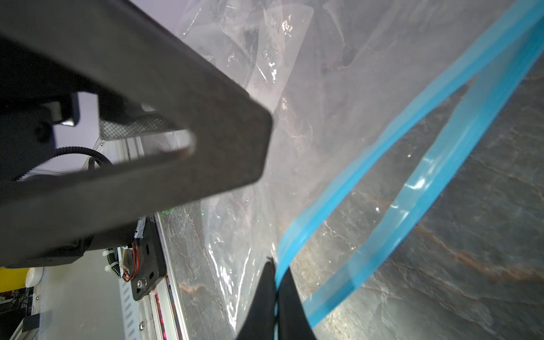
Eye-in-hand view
Question: Is the spot at x=480, y=205 out past 21cm from the camera? True or false?
Answer: false

Question: Nearer to camera: the spot at x=478, y=172, or the spot at x=334, y=91?
Answer: the spot at x=478, y=172

Question: dist the spot at x=478, y=172 to the spot at x=135, y=295?
Answer: about 39.8cm

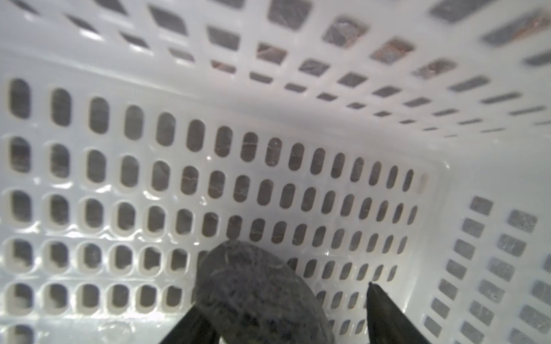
Question: Is the spot at x=427, y=272 out past 24cm from the camera? True or false?
Answer: false

Question: Nearer to camera: the spot at x=287, y=341, or the spot at x=357, y=287?
Answer: the spot at x=287, y=341

Question: dist the spot at x=403, y=325 to the spot at x=414, y=109?
Answer: about 6.3cm

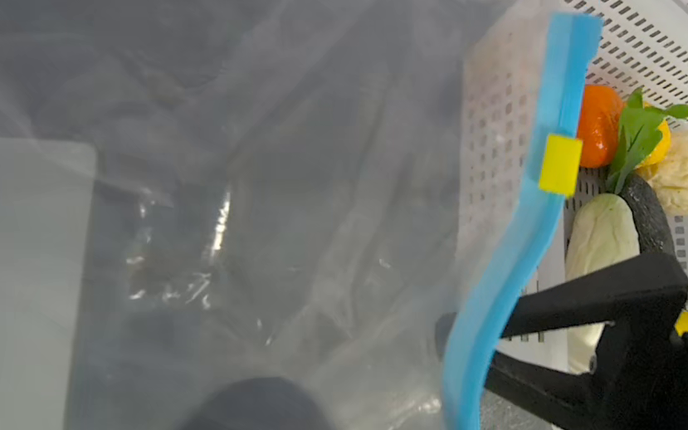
Question: Is the spot at x=540, y=383 out past 8cm from the camera? True or false?
Answer: true

Question: Nearer to camera: the spot at x=48, y=317, or the spot at x=622, y=335?
Answer: the spot at x=622, y=335

Question: dist the spot at x=74, y=331 to the spot at x=622, y=335?
Answer: about 19.8cm

